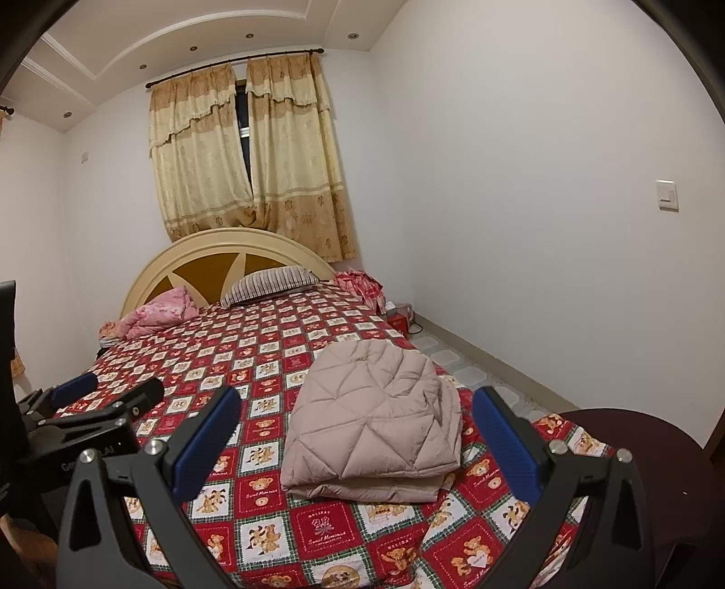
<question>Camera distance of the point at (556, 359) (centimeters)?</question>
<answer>That's 101.3 cm.</answer>
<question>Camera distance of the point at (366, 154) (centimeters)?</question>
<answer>200.8 cm, roughly.</answer>
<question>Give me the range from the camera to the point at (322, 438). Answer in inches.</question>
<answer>Around 14.3 in.</answer>
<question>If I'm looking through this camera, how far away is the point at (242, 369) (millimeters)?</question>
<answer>I'd estimate 828 mm.</answer>
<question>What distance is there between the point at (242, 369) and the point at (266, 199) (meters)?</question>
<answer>Approximately 1.464 m.</answer>
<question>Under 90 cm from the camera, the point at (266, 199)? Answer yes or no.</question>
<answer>no</answer>
